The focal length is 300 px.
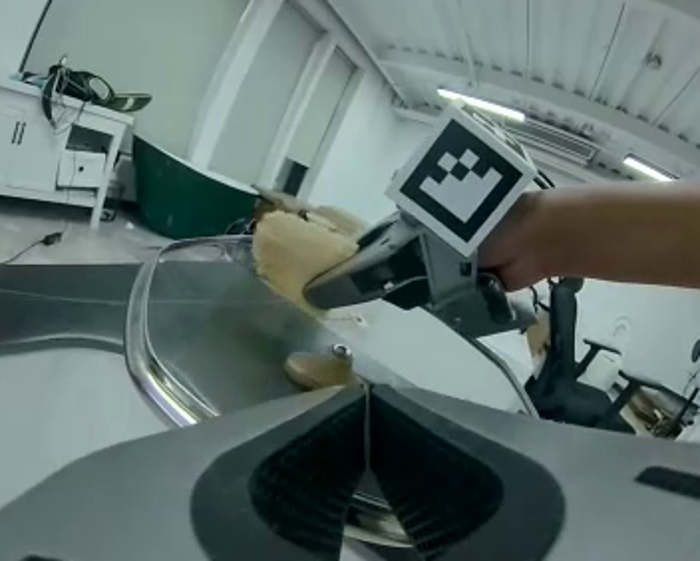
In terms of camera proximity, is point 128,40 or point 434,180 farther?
point 128,40

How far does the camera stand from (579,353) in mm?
3806

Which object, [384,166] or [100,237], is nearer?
[100,237]

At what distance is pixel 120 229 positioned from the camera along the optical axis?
74.31 inches

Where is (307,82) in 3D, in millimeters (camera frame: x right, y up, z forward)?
(-543, 2361, 3095)

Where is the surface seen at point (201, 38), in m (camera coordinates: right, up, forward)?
(-1.388, 2.131, 2.026)

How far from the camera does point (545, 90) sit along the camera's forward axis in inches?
98.51

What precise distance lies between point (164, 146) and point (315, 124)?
6.888ft

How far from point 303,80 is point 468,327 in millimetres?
3838

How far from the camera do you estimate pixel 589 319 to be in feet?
12.235

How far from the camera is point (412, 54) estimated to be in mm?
3185

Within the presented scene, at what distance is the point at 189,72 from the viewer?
7.060 ft

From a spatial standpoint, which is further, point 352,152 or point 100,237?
point 352,152

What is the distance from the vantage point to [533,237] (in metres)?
0.166

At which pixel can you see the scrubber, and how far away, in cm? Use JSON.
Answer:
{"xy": [285, 251], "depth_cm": 25.3}

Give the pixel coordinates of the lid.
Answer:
[195, 319]

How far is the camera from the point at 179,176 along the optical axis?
6.269ft

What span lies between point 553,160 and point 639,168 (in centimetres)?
133.0

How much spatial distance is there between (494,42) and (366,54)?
1.878 meters
